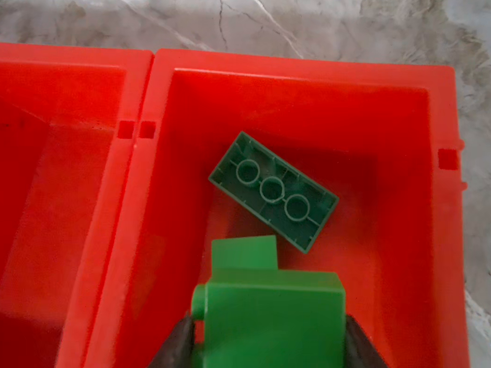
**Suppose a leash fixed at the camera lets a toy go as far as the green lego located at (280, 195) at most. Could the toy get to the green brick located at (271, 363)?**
yes

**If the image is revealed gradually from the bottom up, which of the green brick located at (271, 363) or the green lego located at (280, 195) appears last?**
the green lego

